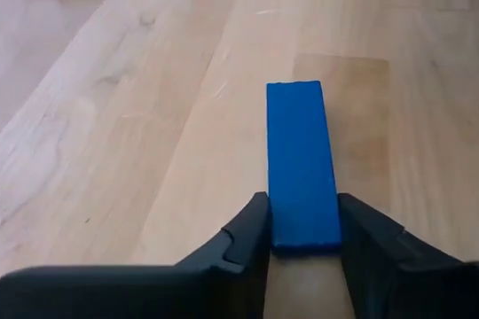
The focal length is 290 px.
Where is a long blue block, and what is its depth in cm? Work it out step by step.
Pixel: (296, 151)
Endpoints: (267, 171), (332, 166)
Size in the image = sqrt((332 - 267)**2 + (171 - 166)**2) = 65 px
Actual size ~ 2.4 cm
Depth = focal length * actual size / size in the image = 290 * 2.4 / 65 = 10.7 cm
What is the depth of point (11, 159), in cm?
13.4
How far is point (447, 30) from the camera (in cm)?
15.5
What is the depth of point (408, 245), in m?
0.067
